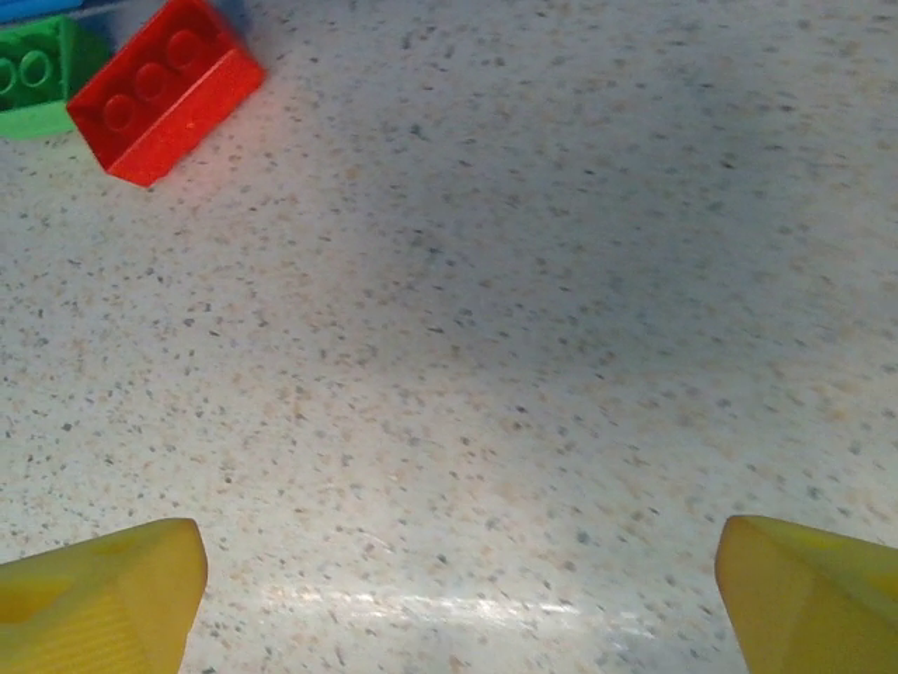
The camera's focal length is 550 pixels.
Question: Because of the red lego at pixel (185,70), which side of the frame is the safe lane, right or left?
Answer: right

Question: If each half of the frame held a separate inventory, which half's inventory, left or right, would be missing the green brick at pixel (51,56)?
Answer: right

Question: If the gripper closed right now aiming at the green brick at pixel (51,56), on which side of the gripper, from the camera's view, would the green brick at pixel (51,56) be left behind, right or left?
Answer: left

